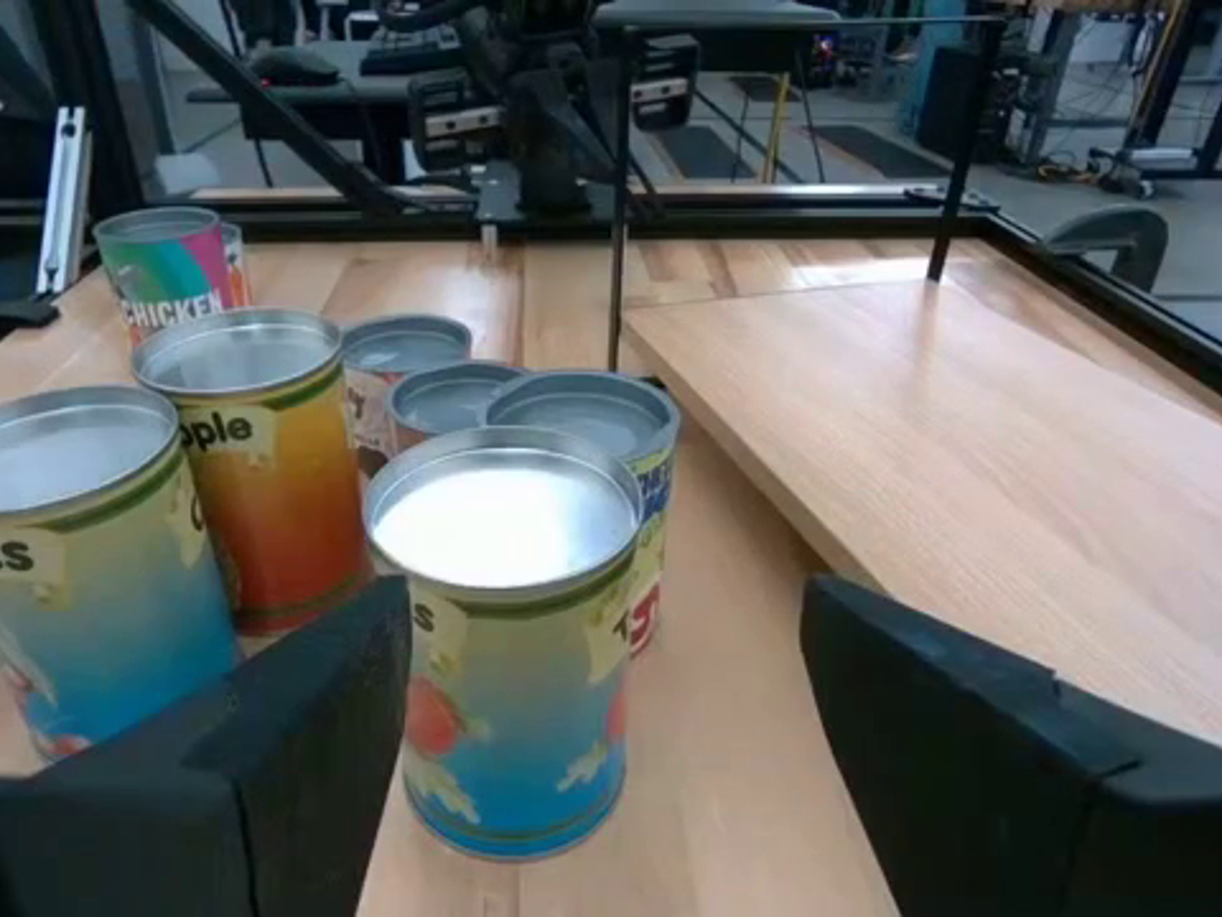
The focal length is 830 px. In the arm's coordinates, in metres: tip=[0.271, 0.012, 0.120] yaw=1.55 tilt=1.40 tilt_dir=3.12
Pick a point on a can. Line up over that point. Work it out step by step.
Can: at (52, 495)
Spot straight below the gripper: below the picture
Error right in the picture ≈ -0.140 m
Error up in the picture ≈ 0.099 m
Picture right, in the arm's axes = (cos(yaw), sin(yaw)) = (cos(1.55), sin(1.55)) = (0.021, 1.000)
Picture up, in the arm's axes = (-sin(yaw), cos(yaw)) = (-1.000, 0.021)
Move = error right × picture right + error up × picture up = -0.140 × (0.021, 1.000) + 0.099 × (-1.000, 0.021) = (-0.102, -0.138) m
Target = tip + move = (0.271, 0.012) + (-0.102, -0.138) = (0.169, -0.126) m
Distance to move = √((-0.102)² + (-0.138)²) = 0.172 m
Lined up already (within 0.02 m)? 0.172 ≥ 0.02, so no
